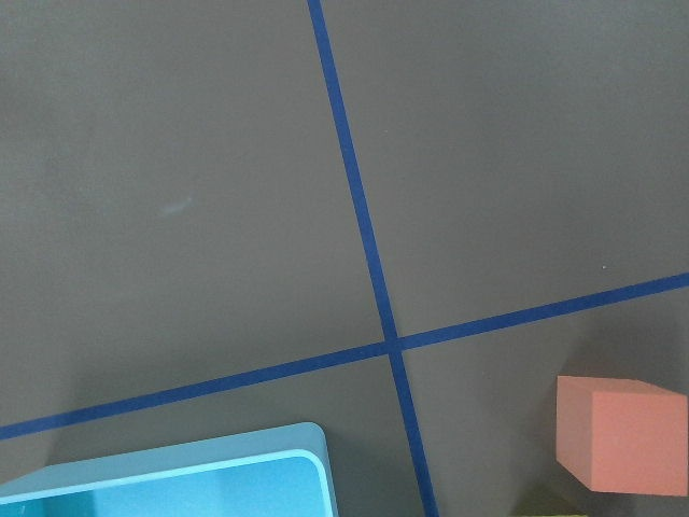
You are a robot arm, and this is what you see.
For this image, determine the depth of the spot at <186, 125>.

39.8 cm.

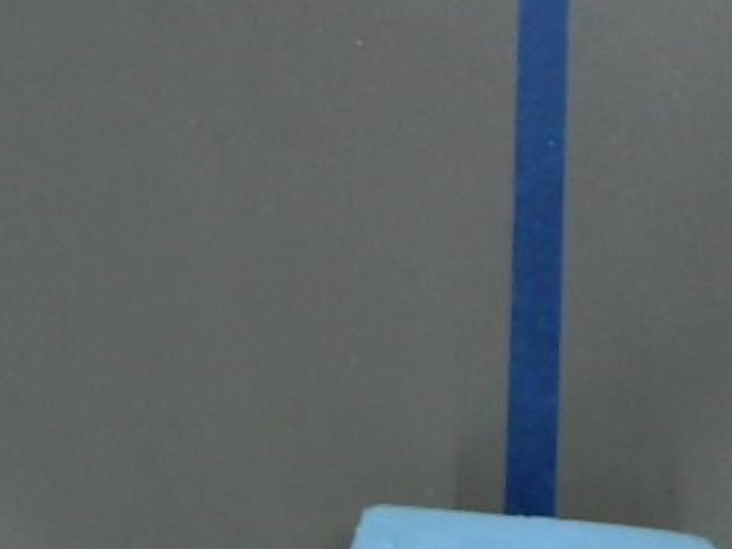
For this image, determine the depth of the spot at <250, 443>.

18.6 cm.

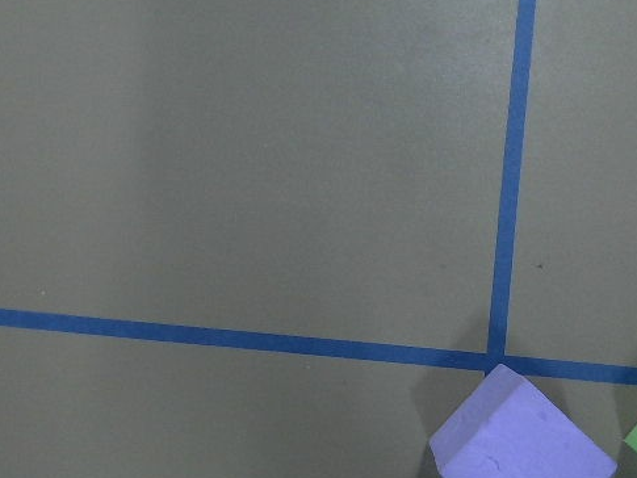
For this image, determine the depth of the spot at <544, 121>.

34.2 cm.

